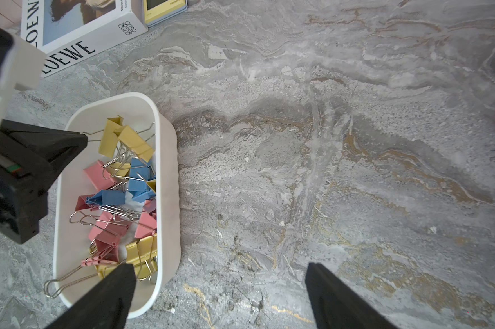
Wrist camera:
Tapping the yellow calculator on its right edge sends it which way, away from the centre or toward the centre of the image? away from the centre
If this photo were flipped vertically, would the yellow calculator appear on the left or right side of the gripper? left
Which thirds line could the yellow clip at (128, 137) reach without crossing the centre of the frame: left or right? left
For the pink clip at (96, 173) to be deleted by the crop, which half of the frame should be trimmed off, left or right? left
